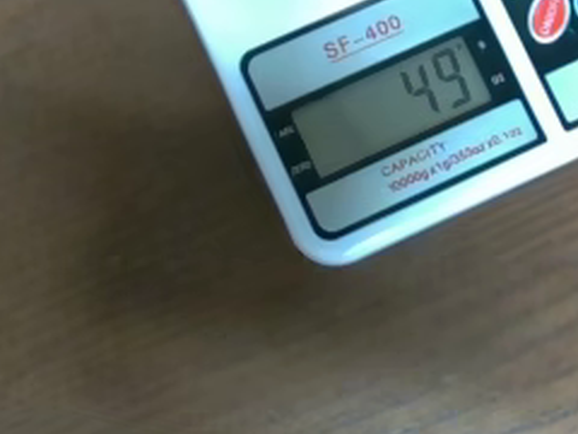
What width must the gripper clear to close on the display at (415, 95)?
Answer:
20 mm, roughly.
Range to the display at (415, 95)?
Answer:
Roughly 212 mm.
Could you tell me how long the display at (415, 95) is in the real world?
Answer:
It measures roughly 52 mm.
